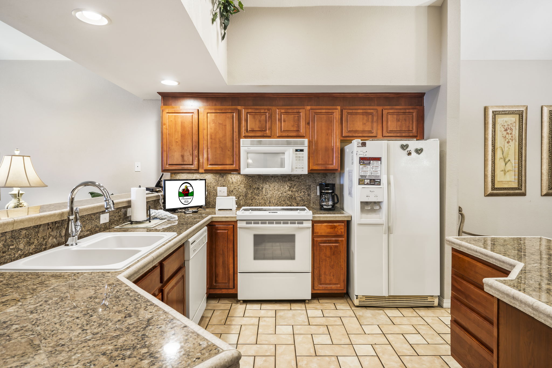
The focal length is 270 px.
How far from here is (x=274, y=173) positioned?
2.92 metres

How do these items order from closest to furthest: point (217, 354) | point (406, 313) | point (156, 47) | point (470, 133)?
point (217, 354) → point (156, 47) → point (406, 313) → point (470, 133)

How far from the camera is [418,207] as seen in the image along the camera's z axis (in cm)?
258

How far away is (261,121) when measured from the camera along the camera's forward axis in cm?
298

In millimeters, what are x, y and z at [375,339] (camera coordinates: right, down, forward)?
(780, 1218, 2086)

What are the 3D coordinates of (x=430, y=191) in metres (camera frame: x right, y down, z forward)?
(1.50, 0.07, 2.58)

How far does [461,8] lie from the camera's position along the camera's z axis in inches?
106

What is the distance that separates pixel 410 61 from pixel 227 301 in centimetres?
307

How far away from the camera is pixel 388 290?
2.60 meters

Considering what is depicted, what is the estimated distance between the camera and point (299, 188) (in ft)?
10.8

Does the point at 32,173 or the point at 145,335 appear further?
the point at 32,173

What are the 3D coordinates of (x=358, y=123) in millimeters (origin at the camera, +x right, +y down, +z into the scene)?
(929, -683, 2992)

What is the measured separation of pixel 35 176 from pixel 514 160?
5.26m

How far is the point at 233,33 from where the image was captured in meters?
2.65

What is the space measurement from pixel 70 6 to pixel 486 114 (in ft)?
12.8

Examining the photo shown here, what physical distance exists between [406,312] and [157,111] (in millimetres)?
3529

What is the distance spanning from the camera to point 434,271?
2602mm

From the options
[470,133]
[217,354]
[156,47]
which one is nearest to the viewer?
[217,354]

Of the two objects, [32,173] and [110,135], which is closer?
[32,173]

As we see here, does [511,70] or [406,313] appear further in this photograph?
[511,70]

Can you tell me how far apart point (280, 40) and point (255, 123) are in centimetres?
87

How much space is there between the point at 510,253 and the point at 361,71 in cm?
205

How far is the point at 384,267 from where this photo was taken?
2596 mm
